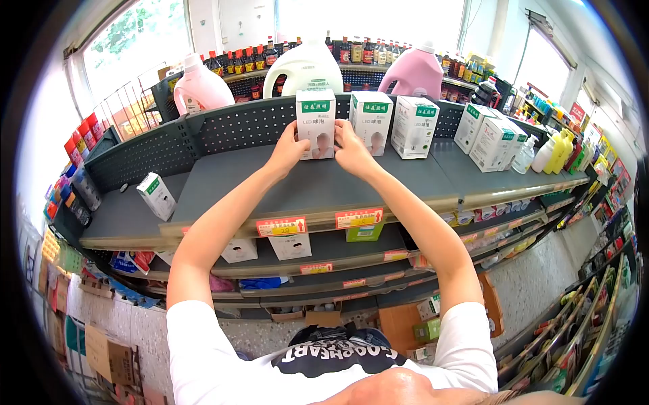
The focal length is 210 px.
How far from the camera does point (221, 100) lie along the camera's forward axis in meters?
0.496

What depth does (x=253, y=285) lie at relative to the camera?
0.759m

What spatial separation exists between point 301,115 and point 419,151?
315 mm

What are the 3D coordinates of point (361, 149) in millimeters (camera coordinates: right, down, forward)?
(49, -101, 367)

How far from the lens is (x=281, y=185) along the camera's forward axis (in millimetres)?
472

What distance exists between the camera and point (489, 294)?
2.128ft

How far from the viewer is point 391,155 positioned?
54.4cm

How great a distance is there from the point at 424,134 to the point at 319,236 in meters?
0.413

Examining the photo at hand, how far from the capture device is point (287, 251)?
0.549m

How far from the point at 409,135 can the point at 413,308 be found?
1000mm

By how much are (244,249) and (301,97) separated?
0.418 metres

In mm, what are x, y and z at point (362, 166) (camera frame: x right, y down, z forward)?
(50, -69, 358)

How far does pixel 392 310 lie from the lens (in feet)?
3.294

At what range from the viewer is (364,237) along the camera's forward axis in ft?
2.043

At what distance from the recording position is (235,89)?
148.9 centimetres

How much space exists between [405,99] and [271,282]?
779mm

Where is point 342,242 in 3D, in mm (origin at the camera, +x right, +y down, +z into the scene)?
(25, 116, 643)
